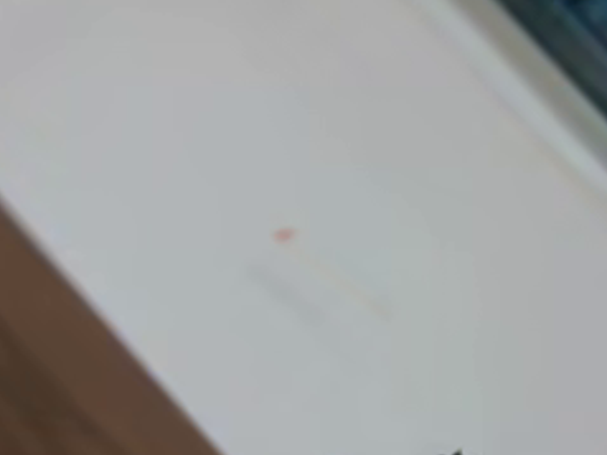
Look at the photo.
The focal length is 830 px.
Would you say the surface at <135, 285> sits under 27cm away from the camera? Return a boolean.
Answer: false
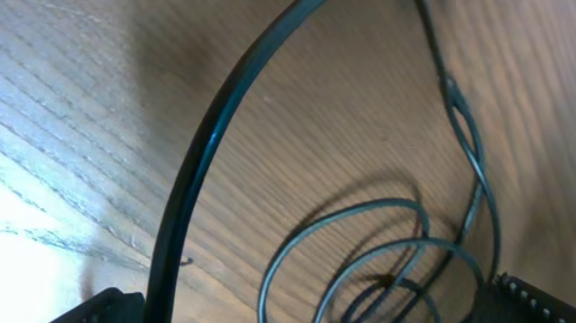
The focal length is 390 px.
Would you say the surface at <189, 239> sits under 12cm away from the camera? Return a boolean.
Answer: false
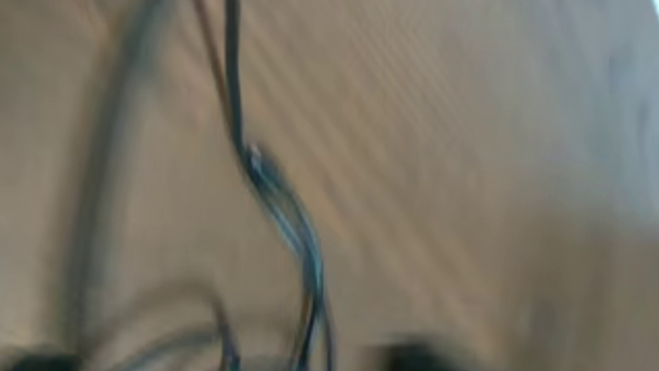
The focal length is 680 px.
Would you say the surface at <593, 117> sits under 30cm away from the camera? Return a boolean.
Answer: false
